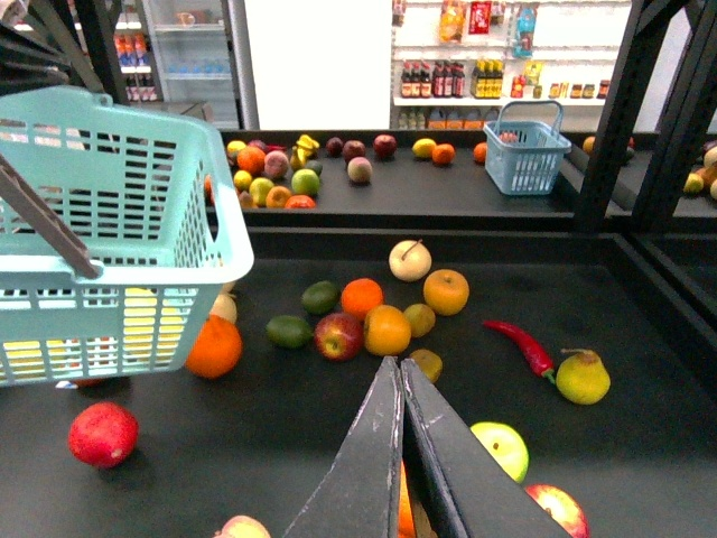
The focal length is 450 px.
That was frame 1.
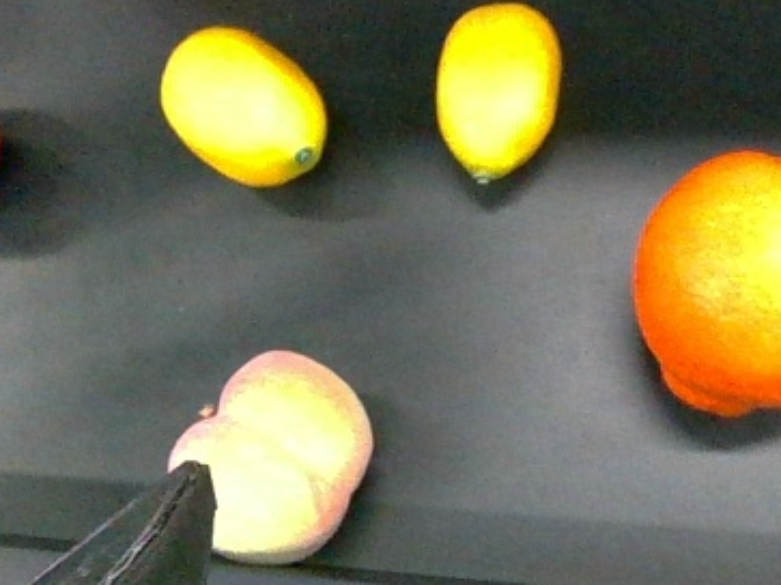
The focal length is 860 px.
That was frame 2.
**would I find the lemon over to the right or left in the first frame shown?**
right

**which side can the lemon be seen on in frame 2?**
left

